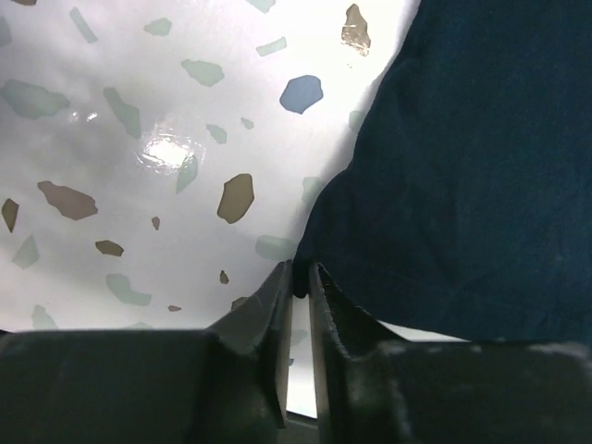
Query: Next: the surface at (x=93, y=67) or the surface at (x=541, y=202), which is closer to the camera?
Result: The nearer one is the surface at (x=93, y=67).
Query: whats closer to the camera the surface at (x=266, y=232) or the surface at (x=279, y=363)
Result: The nearer one is the surface at (x=279, y=363).
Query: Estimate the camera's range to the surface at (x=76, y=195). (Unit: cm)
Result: 13 cm or so.
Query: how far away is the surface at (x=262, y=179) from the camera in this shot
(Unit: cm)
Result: Close to 14 cm.
